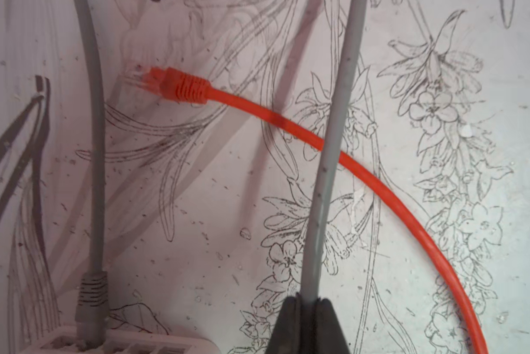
do the fingertips undershoot the orange plug @ (176, 87) when the gripper goes 8 in forward? Answer yes or no.
Answer:
No
Which side should the gripper move toward to increase its distance from the orange plug @ (176, 87)?
Answer:
Right
